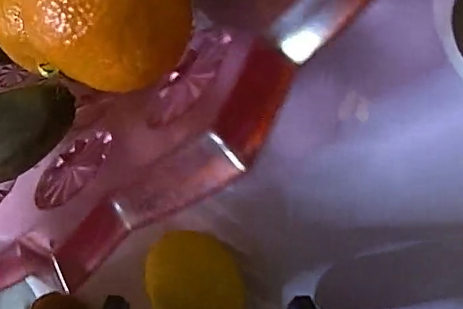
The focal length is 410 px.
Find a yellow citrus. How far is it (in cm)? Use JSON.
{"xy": [195, 284], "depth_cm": 12.3}
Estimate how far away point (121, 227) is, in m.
0.08
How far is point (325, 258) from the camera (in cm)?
13.2
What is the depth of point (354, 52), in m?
0.12
